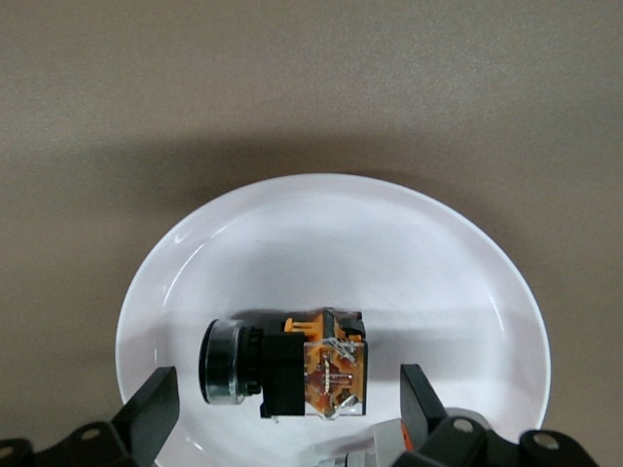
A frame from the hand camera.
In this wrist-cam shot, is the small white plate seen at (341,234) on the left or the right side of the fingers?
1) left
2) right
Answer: 2
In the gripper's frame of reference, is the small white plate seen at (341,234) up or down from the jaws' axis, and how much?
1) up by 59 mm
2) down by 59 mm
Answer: 1
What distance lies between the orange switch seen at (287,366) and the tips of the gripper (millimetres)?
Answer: 11 mm.
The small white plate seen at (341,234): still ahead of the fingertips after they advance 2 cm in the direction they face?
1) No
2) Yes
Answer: 1
